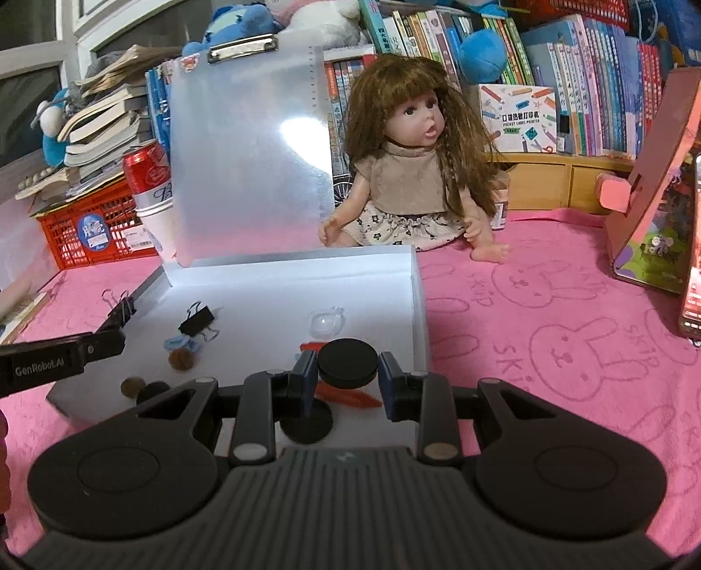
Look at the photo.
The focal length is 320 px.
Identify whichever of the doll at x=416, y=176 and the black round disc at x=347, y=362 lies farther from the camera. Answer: Of the pair the doll at x=416, y=176 and the black round disc at x=347, y=362, the one farther out is the doll.
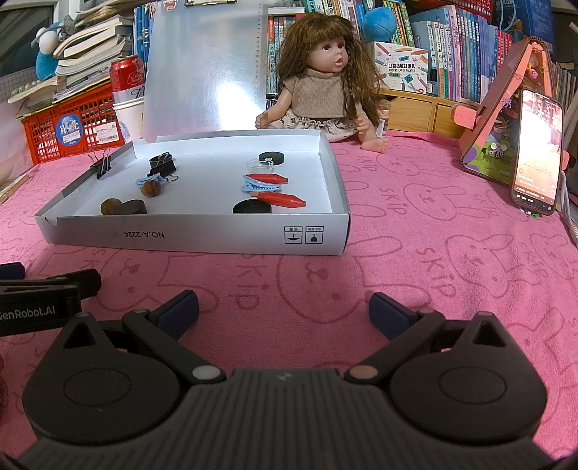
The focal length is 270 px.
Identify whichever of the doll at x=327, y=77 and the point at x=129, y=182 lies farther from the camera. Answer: Of the pair the doll at x=327, y=77 and the point at x=129, y=182, the one farther out is the doll at x=327, y=77.
